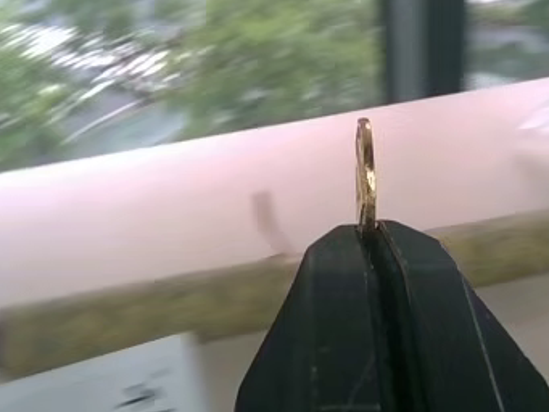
Prompt: is pixel (464, 288) behind pixel (540, 181) depth-wise
Format: JSON
Response: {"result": false}

Prompt: Pixel (525, 144) and pixel (396, 407): which is further from the camera? Format: JSON
Response: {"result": "pixel (525, 144)"}

Prompt: Which one is farther, camera-wise: pixel (108, 317) or pixel (453, 296)? Format: JSON
Response: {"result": "pixel (108, 317)"}

Prompt: Checking: how far is pixel (396, 407) from pixel (464, 288) (mm)? Format: JSON
Response: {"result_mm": 18}

Prompt: In this photo, does pixel (424, 267) lie less than 110 mm from the point the shot was taken from? Format: JSON
Response: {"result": true}

